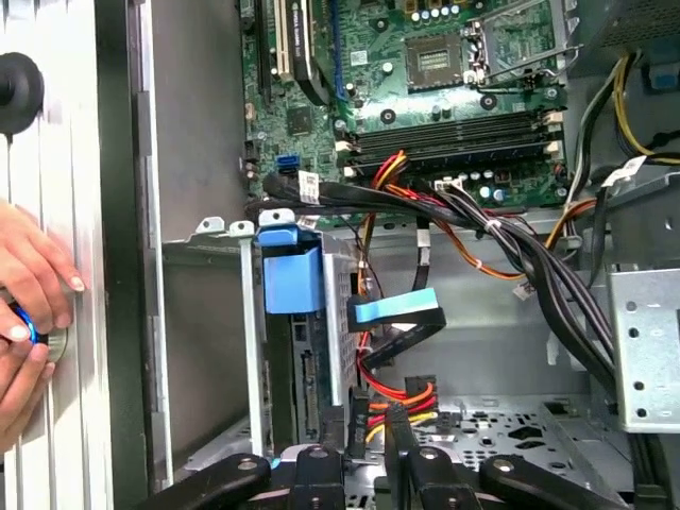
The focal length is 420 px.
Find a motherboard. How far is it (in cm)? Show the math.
Position in the image: (355, 82)
Endpoints: (245, 104), (564, 104)
Apparent size = 564 - 245 = 319 px
Real size ≈ 24.3 cm
Distance from the camera = focal length · real size / apparent size = 420 · 24.3 / 319 = 32.0 cm
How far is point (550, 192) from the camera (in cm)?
29.9
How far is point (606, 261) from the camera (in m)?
0.237
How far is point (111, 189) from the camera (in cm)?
19.6
